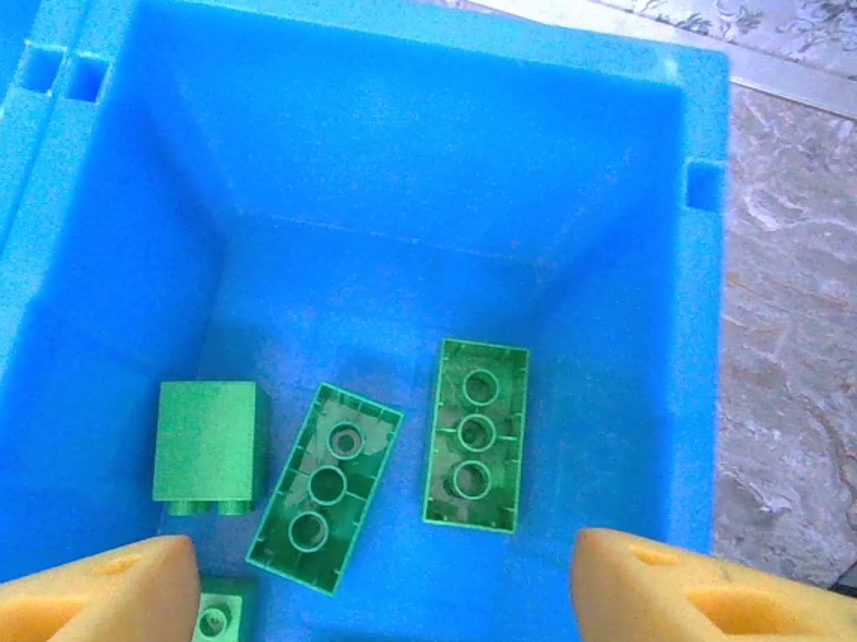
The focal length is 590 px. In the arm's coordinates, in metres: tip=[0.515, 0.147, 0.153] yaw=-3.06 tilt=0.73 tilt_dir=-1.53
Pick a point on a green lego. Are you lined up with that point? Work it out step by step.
Green lego: at (308, 533)
Going straight down, the gripper lands at: (372, 535)
Offset right in the image ~ -0.022 m
Offset up in the image ~ 0.002 m
Image right, in the arm's axes = (cos(yaw), sin(yaw)) = (cos(-3.06), sin(-3.06)) = (-0.997, -0.082)
Image up, in the arm's axes = (-sin(yaw), cos(yaw)) = (0.082, -0.997)
Move = offset right * image right + offset up * image up = -0.022 * (-0.997, -0.082) + 0.002 * (0.082, -0.997) = (0.022, 0.000) m
Target = tip + move = (0.515, 0.147) + (0.022, 0.000) = (0.537, 0.147) m
Length of the move = sqrt(0.022**2 + 0.000**2) = 0.022 m
Lined up (within 0.02 m)? 0.022 >= 0.02, so no
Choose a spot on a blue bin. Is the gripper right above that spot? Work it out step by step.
Blue bin: at (294, 185)
Going straight down, the gripper lands at: (372, 535)
Offset right in the image ~ -0.027 m
Offset up in the image ~ 0.123 m
Image right, in the arm's axes = (cos(yaw), sin(yaw)) = (cos(-3.06), sin(-3.06)) = (-0.997, -0.082)
Image up, in the arm's axes = (-sin(yaw), cos(yaw)) = (0.082, -0.997)
Move = offset right * image right + offset up * image up = -0.027 * (-0.997, -0.082) + 0.123 * (0.082, -0.997) = (0.037, -0.120) m
Target = tip + move = (0.515, 0.147) + (0.037, -0.120) = (0.552, 0.027) m
Length of the move = sqrt(0.037**2 + (-0.120)**2) = 0.126 m
Lined up (within 0.02 m)? 0.126 >= 0.02, so no
